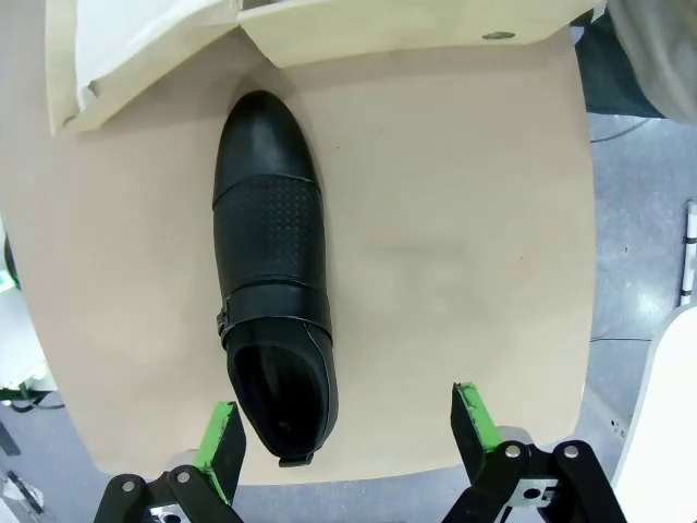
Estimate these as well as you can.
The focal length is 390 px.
[INFO] the shoe at pixel x=271, y=268 camera depth: 10 inches
[INFO] Euclidean point x=626, y=373–the shoe at pixel x=271, y=268: 67 inches
[INFO] point x=626, y=373 depth estimate: 53 inches
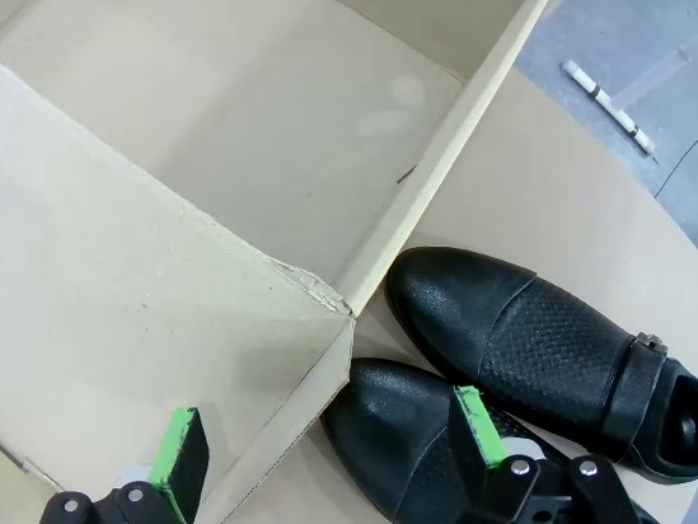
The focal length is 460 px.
[INFO] point x=660, y=368 camera depth: 8 inches
[INFO] Euclidean point x=530, y=323–point x=473, y=218: 3 inches
[INFO] the shoes at pixel x=533, y=347 depth estimate: 9 inches
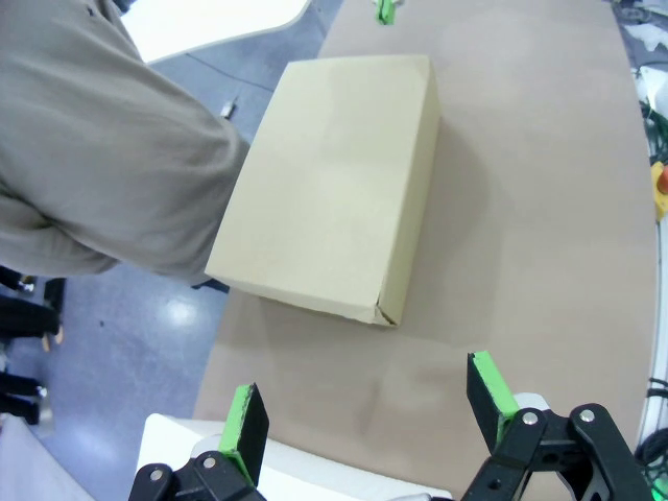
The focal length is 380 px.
[INFO] the closed box at pixel x=339, y=183 camera depth: 16 inches
[INFO] Euclidean the closed box at pixel x=339, y=183–point x=266, y=394: 12 inches
[INFO] point x=204, y=61 depth estimate: 92 inches
